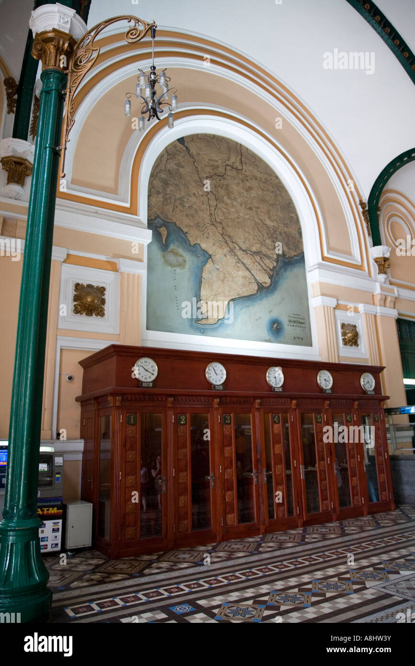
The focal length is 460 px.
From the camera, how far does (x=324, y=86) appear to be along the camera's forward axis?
10820 mm

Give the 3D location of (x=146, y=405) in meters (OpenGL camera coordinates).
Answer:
(-0.88, -1.05, -6.73)

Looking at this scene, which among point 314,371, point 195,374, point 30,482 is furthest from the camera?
point 314,371

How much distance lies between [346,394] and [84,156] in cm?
676

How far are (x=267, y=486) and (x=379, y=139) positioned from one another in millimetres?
9243

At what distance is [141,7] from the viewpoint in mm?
8539

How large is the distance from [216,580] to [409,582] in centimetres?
198

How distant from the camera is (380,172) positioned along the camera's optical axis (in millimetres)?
12469

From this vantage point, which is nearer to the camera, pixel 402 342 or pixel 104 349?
pixel 104 349

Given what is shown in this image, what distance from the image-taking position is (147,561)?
229 inches

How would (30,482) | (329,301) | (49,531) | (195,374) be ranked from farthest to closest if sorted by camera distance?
(329,301) > (195,374) > (49,531) > (30,482)

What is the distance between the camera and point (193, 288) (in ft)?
30.0

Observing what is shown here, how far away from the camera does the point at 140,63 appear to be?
9.17 meters

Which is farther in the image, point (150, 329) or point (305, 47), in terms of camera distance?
point (305, 47)

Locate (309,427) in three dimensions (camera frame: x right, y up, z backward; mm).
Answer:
(1848, -1709, -8430)

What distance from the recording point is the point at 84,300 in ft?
26.0

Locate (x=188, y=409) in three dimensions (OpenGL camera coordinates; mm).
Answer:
(-289, -1176, -7102)

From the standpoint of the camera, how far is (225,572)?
5262 millimetres

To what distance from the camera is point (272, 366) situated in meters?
8.23

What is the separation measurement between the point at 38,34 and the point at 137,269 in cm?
442

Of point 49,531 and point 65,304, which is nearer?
point 49,531

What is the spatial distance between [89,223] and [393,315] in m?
8.41

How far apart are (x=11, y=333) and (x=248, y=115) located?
746cm
